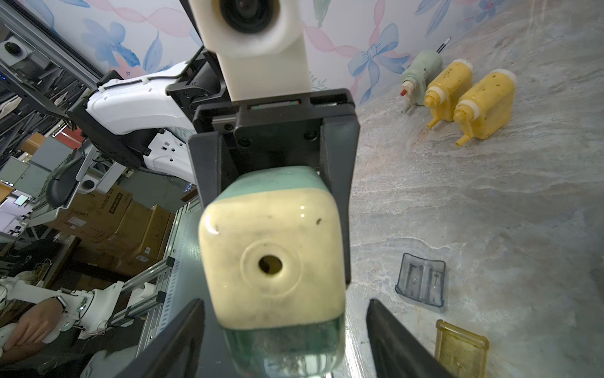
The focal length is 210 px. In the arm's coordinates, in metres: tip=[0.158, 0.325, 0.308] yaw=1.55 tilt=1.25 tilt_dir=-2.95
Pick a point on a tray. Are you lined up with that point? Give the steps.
Tray: pixel (422, 281)
Going straight down, the gripper lands at: (290, 310)
Gap right in the image ≈ 0.052 m
Gap up in the image ≈ 0.091 m
Image right, in the arm's axes = (cos(yaw), sin(yaw)) = (cos(1.55), sin(1.55)) = (0.021, 1.000)
Image up, in the arm's axes = (-sin(yaw), cos(yaw)) = (-1.000, 0.021)
Move = gap right × image right + gap up × image up = 0.052 × (0.021, 1.000) + 0.091 × (-1.000, 0.021) = (-0.090, 0.054) m
New position = tip + move = (0.158, 0.325) + (-0.090, 0.054) = (0.068, 0.379) m
Length of the move = √((-0.090)² + 0.054²) = 0.105 m
Lined up (within 0.02 m)? 0.105 ≥ 0.02, so no
